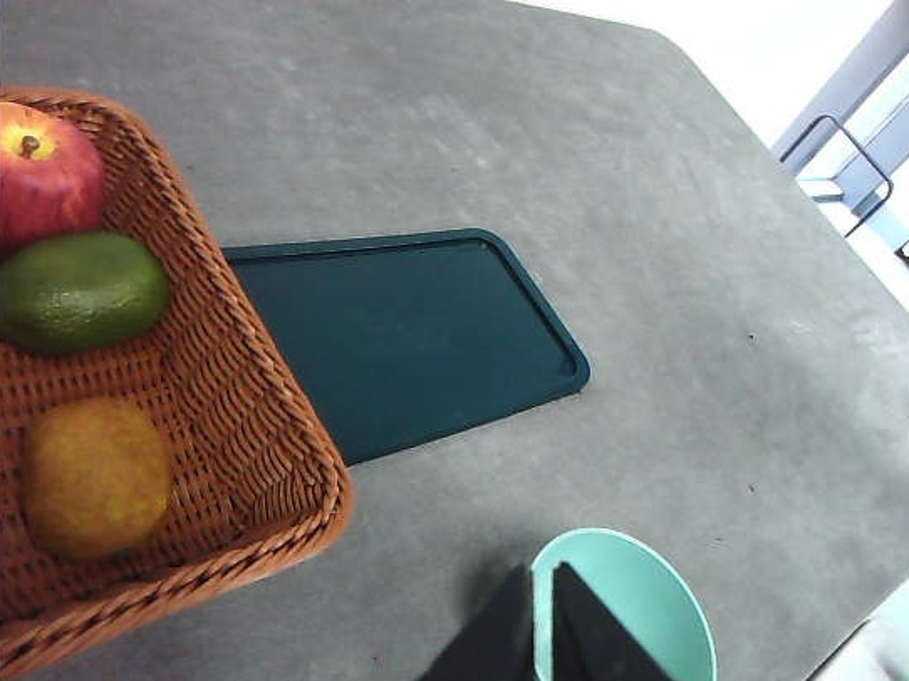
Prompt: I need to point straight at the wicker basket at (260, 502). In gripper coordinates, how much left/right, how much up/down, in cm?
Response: left: 14.0 centimeters, down: 10.5 centimeters

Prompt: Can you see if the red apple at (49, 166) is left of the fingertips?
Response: yes

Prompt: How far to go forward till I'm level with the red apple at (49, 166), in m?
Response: 0.271 meters

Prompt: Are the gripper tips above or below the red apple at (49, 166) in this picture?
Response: below

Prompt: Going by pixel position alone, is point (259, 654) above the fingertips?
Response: no

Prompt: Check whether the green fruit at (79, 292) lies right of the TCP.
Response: no

